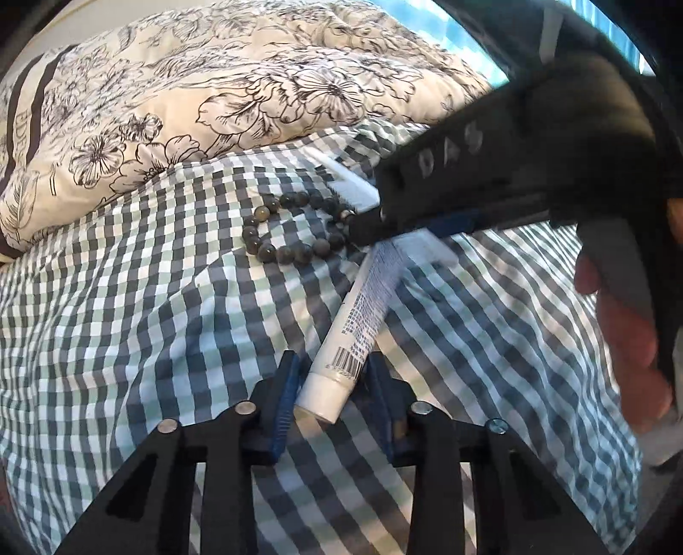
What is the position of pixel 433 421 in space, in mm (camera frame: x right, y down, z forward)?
(31, 39, 69)

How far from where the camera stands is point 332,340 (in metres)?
0.114

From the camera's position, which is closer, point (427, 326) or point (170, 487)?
point (170, 487)

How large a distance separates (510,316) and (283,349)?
5.66 inches

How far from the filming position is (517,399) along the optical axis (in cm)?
11.3

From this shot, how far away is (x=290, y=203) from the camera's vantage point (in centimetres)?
19.3

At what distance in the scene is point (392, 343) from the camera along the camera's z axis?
0.134 m

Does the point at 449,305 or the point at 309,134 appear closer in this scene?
the point at 449,305

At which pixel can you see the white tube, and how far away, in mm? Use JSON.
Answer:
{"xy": [363, 316], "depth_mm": 124}

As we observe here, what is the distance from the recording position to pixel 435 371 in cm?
12.5

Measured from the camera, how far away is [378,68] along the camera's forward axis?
267 mm

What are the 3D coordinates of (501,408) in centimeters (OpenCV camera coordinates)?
(9.2, 6.3, 11.2)

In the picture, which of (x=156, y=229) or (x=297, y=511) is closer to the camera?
(x=297, y=511)

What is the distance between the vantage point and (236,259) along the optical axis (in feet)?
0.525

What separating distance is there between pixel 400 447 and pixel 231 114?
0.295 meters

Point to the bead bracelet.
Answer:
(290, 230)

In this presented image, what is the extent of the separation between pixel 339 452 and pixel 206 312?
0.099 m

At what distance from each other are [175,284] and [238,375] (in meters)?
0.079

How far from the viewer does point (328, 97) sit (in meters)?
0.240
